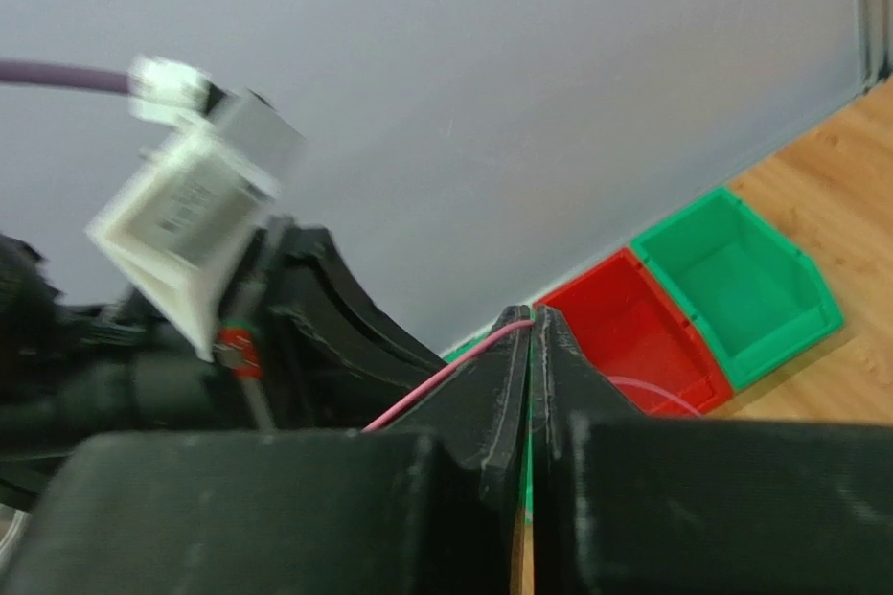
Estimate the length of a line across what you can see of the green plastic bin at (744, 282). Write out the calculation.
True span ~ 18.3 cm
Edge pixels: (688, 207), (794, 354)
Span in the image = sqrt((794 - 688)**2 + (354 - 207)**2) = 181 px
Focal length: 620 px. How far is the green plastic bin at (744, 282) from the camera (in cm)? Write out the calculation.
Depth = focal length * true span / span in the image = 620 * 18.3 / 181 = 62.7 cm
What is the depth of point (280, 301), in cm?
20.9
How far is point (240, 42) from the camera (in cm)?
54.0
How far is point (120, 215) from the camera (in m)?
0.176
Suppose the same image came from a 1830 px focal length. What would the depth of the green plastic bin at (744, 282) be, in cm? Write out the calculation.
Depth = focal length * true span / span in the image = 1830 * 18.3 / 181 = 185.0 cm
